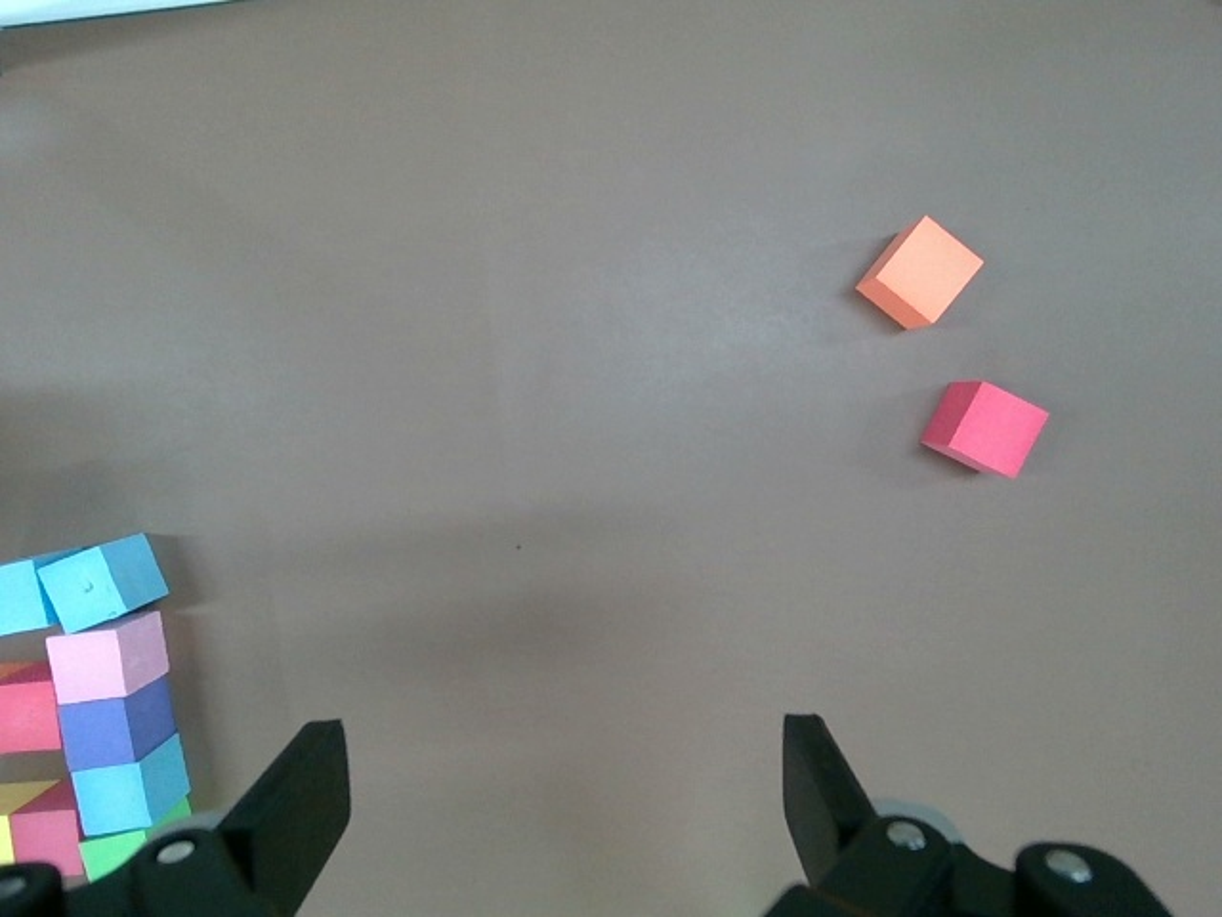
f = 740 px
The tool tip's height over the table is 50.4 cm.
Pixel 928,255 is 6.2 cm above the table.
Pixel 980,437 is 5.7 cm above the table.
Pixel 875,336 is 0.0 cm above the table.
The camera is 66.1 cm above the table.
